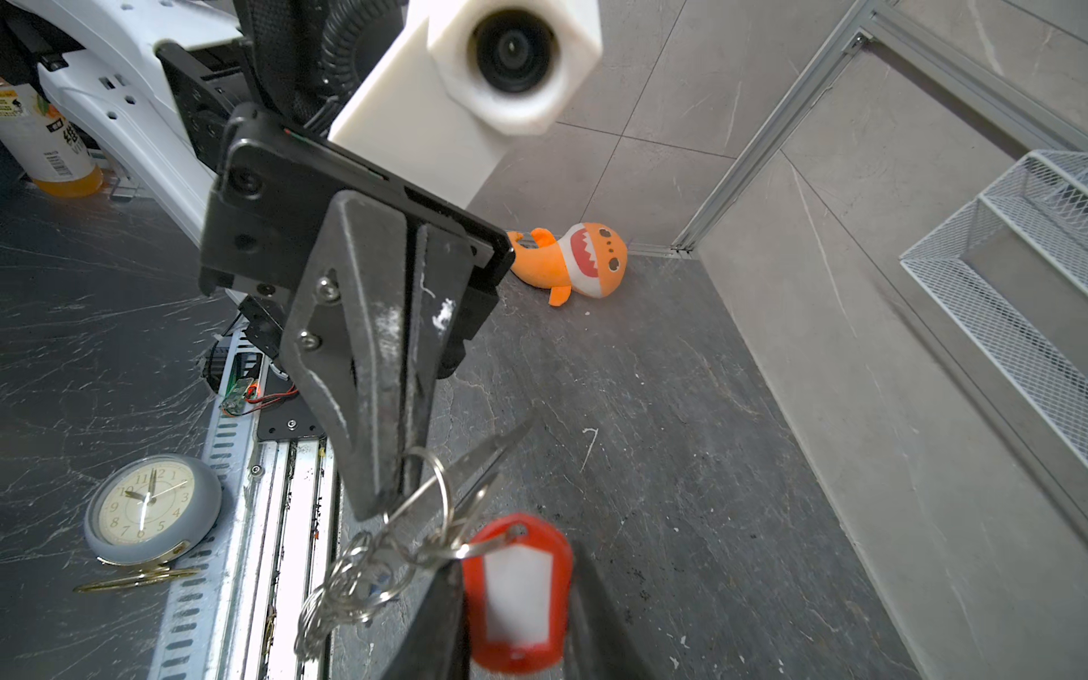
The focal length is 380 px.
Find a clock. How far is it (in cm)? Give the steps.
Location: (153, 511)
Edges: (124, 467), (182, 554)
Size in pixels = √((182 - 124)² + (554 - 467)²) = 105 px
True size ≈ 9.0 cm
Depth = focal length × true size / size in pixels = 380 × 9.0 / 105 = 32.6 cm
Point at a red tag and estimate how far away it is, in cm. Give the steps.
Location: (519, 579)
Edges: (465, 588), (567, 599)
Size in pixels = √((567 - 465)² + (599 - 588)²) = 103 px
True size ≈ 2.0 cm
Depth = focal length × true size / size in pixels = 380 × 2.0 / 103 = 7.4 cm
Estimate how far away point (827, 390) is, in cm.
62.6
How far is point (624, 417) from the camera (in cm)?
57.2
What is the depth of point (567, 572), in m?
0.073
